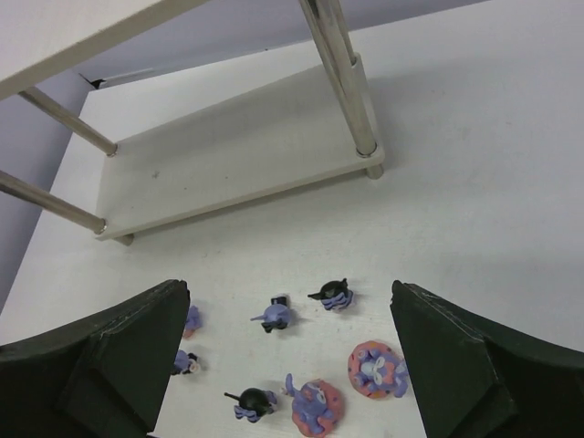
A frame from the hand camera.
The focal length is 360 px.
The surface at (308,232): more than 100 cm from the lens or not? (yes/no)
No
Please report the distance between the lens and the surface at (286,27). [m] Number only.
0.679
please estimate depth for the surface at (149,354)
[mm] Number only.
96
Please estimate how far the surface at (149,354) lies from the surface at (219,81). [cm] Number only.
71.0
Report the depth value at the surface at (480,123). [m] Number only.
0.491
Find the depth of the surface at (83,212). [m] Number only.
0.565
